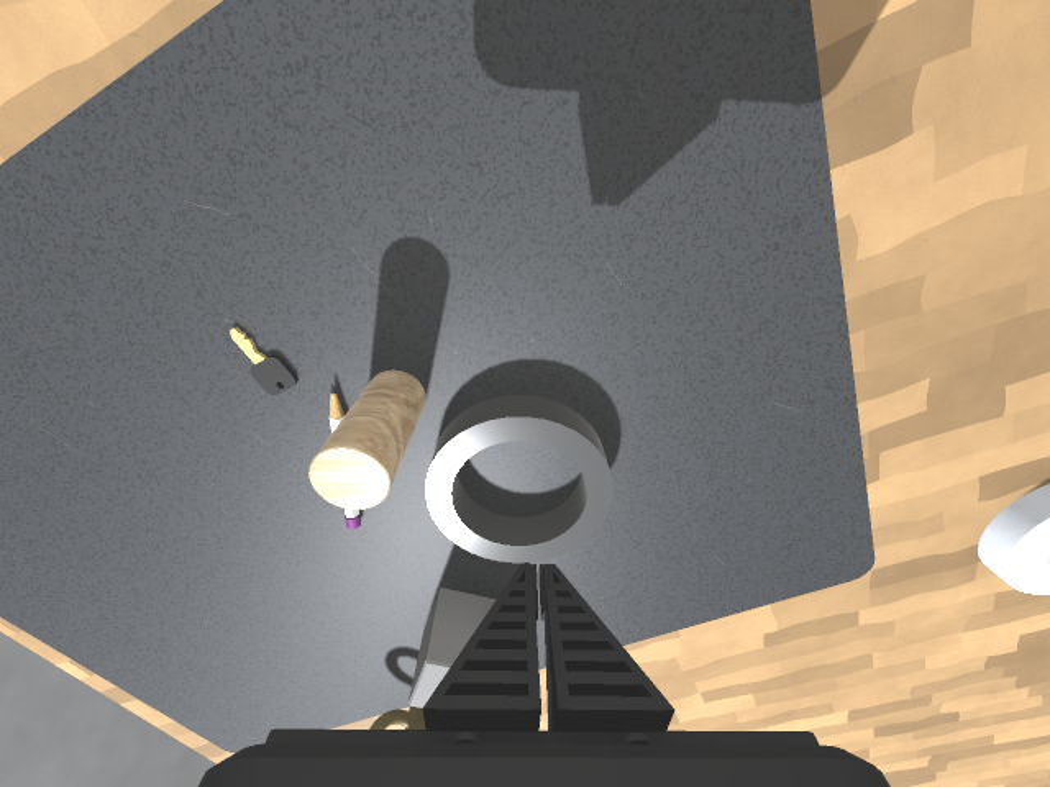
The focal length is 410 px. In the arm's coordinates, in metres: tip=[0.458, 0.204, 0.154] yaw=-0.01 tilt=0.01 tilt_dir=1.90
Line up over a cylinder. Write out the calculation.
Cylinder: at (369, 443)
Going straight down, the gripper lands at: (531, 426)
Offset right in the picture ≈ -0.066 m
Offset up in the picture ≈ 0.016 m (measured parallel to the ground, though from here the point appears below the landing spot)
Picture right, in the arm's axes = (cos(yaw), sin(yaw)) = (cos(-0.01), sin(-0.01)) = (1.000, -0.010)
Picture up, in the arm's axes = (-sin(yaw), cos(yaw)) = (0.010, 1.000)
Move = offset right × picture right + offset up × picture up = -0.066 × (1.000, -0.010) + 0.016 × (0.010, 1.000) = (-0.066, 0.017) m
Target = tip + move = (0.458, 0.204) + (-0.066, 0.017) = (0.392, 0.221) m
Length of the move = √((-0.066)² + 0.017²) = 0.068 m
Already lined up (within 0.02 m)? 0.068 ≥ 0.02, so no
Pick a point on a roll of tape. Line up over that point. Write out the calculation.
Roll of tape: at (519, 530)
Going straight down, the gripper lands at: (531, 426)
Offset right in the picture ≈ -0.003 m
Offset up in the picture ≈ -0.085 m
Picture right, in the arm's axes = (cos(yaw), sin(yaw)) = (cos(-0.01), sin(-0.01)) = (1.000, -0.010)
Picture up, in the arm's axes = (-sin(yaw), cos(yaw)) = (0.010, 1.000)
Move = offset right × picture right + offset up × picture up = -0.003 × (1.000, -0.010) + (-0.085) × (0.010, 1.000) = (-0.004, -0.085) m
Target = tip + move = (0.458, 0.204) + (-0.004, -0.085) = (0.454, 0.119) m
Length of the move = √((-0.004)² + (-0.085)²) = 0.085 m
Already lined up (within 0.02 m)? 0.085 ≥ 0.02, so no
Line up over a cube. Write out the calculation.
Cube: at (445, 638)
Going straight down, the gripper lands at: (531, 426)
Offset right in the picture ≈ -0.048 m
Offset up in the picture ≈ -0.155 m
Picture right, in the arm's axes = (cos(yaw), sin(yaw)) = (cos(-0.01), sin(-0.01)) = (1.000, -0.010)
Picture up, in the arm's axes = (-sin(yaw), cos(yaw)) = (0.010, 1.000)
Move = offset right × picture right + offset up × picture up = -0.048 × (1.000, -0.010) + (-0.155) × (0.010, 1.000) = (-0.050, -0.155) m
Target = tip + move = (0.458, 0.204) + (-0.050, -0.155) = (0.408, 0.049) m
Length of the move = √((-0.050)² + (-0.155)²) = 0.163 m
Already lined up (within 0.02 m)? 0.163 ≥ 0.02, so no
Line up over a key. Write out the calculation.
Key: at (266, 366)
Going straight down, the gripper lands at: (531, 426)
Offset right in the picture ≈ -0.139 m
Offset up in the picture ≈ 0.019 m
Picture right, in the arm's axes = (cos(yaw), sin(yaw)) = (cos(-0.01), sin(-0.01)) = (1.000, -0.010)
Picture up, in the arm's axes = (-sin(yaw), cos(yaw)) = (0.010, 1.000)
Move = offset right × picture right + offset up × picture up = -0.139 × (1.000, -0.010) + 0.019 × (0.010, 1.000) = (-0.139, 0.020) m
Target = tip + move = (0.458, 0.204) + (-0.139, 0.020) = (0.319, 0.224) m
Length of the move = √((-0.139)² + 0.020²) = 0.140 m
Already lined up (within 0.02 m)? 0.140 ≥ 0.02, so no
